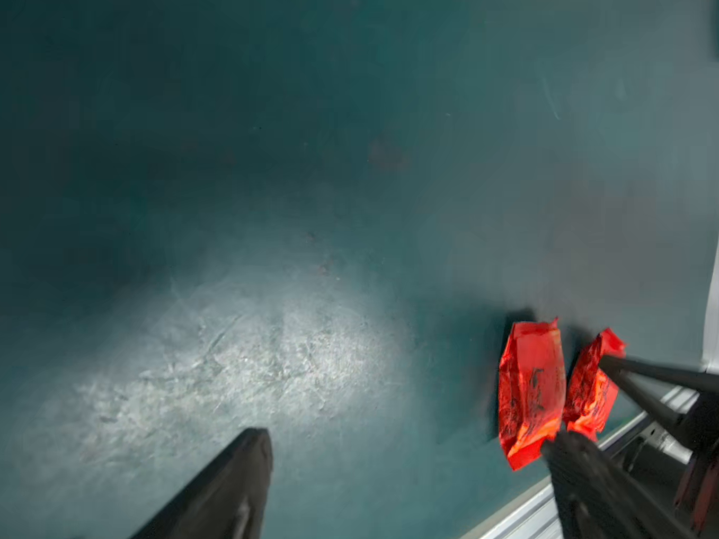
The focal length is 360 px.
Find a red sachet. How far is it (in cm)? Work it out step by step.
Position in the image: (533, 376)
Opposite edges: (531, 322), (531, 461)
Size in the image = 461 − 322 = 139 px
Actual size ≈ 9.9 cm
Distance from the camera = focal length × actual size / size in the image = 360 × 9.9 / 139 = 25.6 cm
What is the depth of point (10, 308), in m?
0.110
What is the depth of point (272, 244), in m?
0.154
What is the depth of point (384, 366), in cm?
20.0
